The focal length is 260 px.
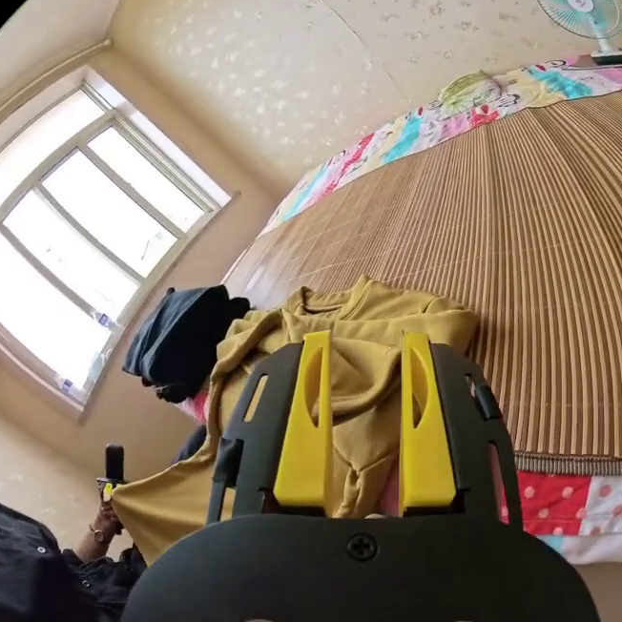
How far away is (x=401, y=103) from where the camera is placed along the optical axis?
1.261 meters

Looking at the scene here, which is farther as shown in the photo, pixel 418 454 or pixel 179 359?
pixel 179 359

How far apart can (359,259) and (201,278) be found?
166.6 cm

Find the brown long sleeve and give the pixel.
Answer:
[362, 332]

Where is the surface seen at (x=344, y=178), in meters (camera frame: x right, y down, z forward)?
(0.131, -0.585, 1.098)

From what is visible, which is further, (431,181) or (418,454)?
(431,181)

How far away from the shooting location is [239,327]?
61.2cm

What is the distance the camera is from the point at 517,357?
0.187 m

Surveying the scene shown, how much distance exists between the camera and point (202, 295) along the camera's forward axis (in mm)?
746

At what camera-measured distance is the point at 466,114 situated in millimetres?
724

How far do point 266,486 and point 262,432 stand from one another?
0.056ft

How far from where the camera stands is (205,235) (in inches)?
77.89

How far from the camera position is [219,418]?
0.526 meters

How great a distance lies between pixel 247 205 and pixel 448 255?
2147 millimetres

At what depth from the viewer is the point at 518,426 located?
5.94 inches

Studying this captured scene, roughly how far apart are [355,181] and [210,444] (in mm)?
973

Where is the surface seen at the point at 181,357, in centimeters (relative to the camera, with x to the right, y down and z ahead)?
(-36.6, 12.0, 70.1)

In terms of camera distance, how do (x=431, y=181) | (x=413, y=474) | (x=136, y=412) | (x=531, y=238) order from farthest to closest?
(x=136, y=412) → (x=431, y=181) → (x=531, y=238) → (x=413, y=474)

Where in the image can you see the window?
(61, 251)
